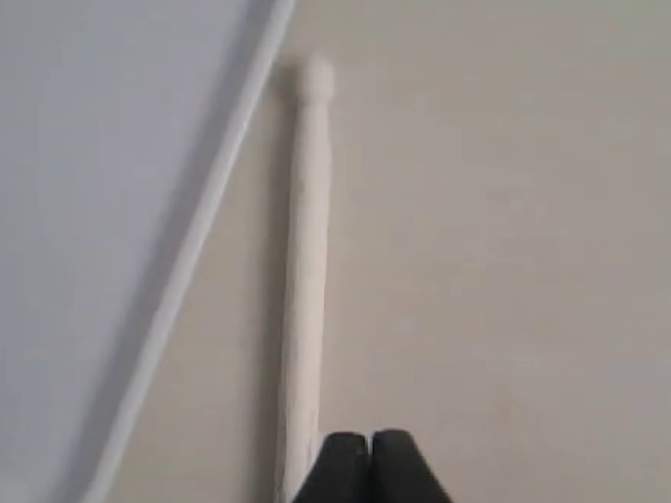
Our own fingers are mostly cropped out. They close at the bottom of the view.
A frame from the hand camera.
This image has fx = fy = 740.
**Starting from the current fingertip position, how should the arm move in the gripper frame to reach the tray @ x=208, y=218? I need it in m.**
0.055 meters to the left, then 0.001 meters up, then 0.156 meters forward.

